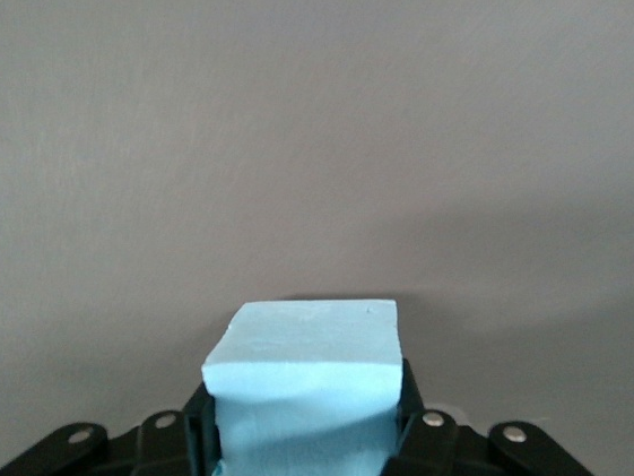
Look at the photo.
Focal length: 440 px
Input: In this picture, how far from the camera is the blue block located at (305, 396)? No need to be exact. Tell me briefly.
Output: 12 centimeters or so.
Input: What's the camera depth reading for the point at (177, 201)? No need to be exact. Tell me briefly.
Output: Maybe 20 centimeters.
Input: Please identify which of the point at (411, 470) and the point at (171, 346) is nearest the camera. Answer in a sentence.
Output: The point at (411, 470) is nearer.
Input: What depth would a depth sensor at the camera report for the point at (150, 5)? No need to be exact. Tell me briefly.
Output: 19 centimeters or so.
